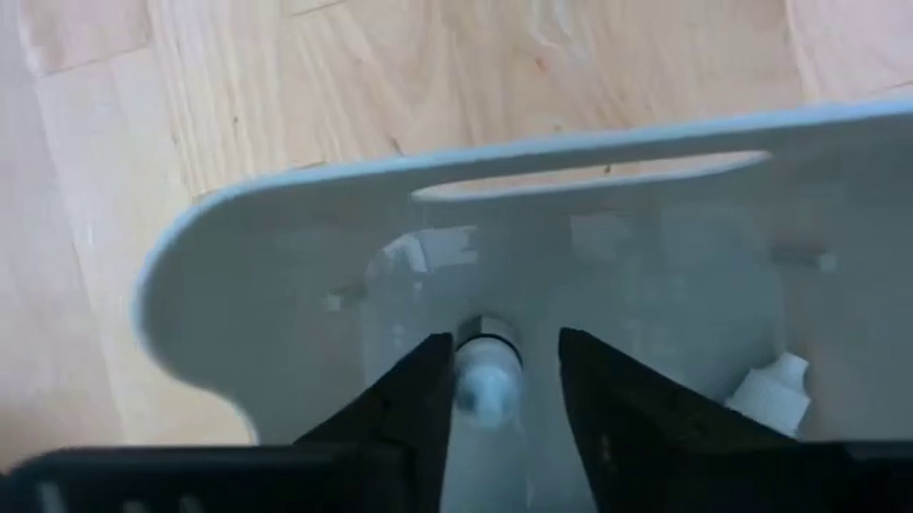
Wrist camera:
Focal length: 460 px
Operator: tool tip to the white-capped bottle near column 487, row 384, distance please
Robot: About 1.2 cm
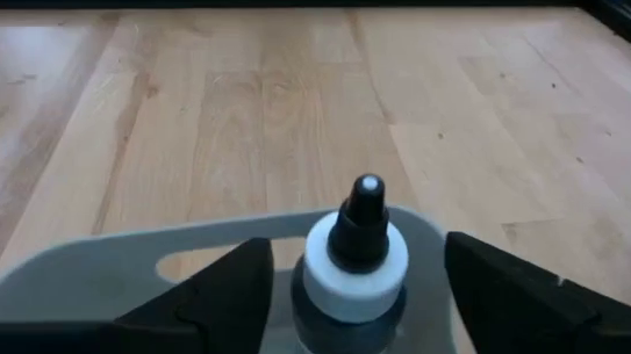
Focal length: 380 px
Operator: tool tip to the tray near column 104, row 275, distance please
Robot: About 8.6 cm
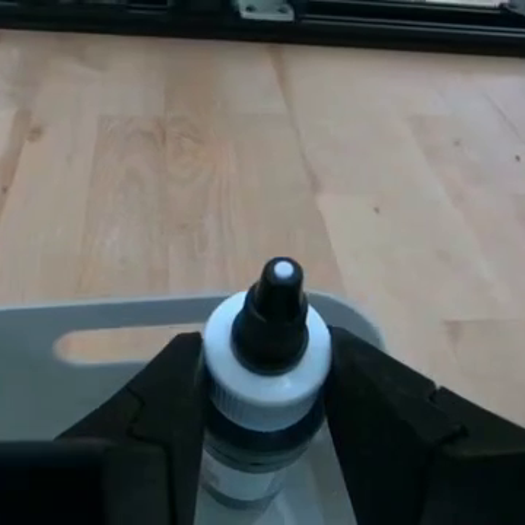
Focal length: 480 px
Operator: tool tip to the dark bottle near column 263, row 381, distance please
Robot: About 2.0 cm
